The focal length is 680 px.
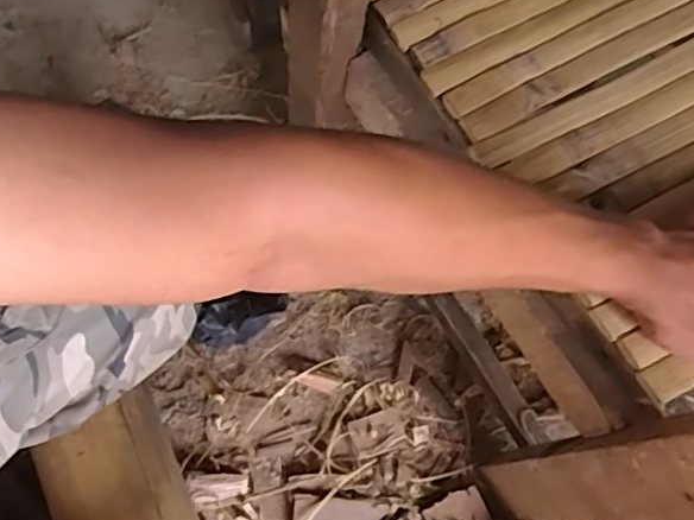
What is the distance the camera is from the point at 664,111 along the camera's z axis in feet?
1.682

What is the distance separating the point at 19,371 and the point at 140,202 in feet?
0.952

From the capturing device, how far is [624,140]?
50.2 centimetres

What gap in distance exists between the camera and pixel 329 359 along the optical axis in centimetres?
73.8

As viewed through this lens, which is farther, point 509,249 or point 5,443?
point 5,443

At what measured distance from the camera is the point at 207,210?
244mm

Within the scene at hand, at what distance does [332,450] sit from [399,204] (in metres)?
0.488

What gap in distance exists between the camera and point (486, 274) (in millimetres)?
331

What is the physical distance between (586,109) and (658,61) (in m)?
0.071

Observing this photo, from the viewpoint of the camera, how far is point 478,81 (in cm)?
50.8

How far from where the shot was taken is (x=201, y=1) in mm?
913

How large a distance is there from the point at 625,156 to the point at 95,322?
15.36 inches

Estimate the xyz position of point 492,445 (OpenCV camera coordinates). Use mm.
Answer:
(150, 196, 744)

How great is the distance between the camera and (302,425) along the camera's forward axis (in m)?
0.725

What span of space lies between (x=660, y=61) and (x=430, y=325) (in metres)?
0.351

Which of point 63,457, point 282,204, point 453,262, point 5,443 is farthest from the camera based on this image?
point 63,457

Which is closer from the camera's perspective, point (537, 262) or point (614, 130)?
point (537, 262)

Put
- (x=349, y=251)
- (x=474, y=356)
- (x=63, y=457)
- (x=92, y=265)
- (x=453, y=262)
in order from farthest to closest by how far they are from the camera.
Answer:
(x=474, y=356), (x=63, y=457), (x=453, y=262), (x=349, y=251), (x=92, y=265)

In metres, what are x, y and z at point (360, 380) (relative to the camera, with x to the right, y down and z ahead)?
(0.013, 0.130, 0.747)

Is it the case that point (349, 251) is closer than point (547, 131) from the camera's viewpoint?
Yes

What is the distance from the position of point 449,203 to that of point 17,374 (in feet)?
1.084

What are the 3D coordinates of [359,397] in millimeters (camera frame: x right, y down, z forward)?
(12, 147, 738)

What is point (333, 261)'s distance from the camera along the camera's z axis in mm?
289
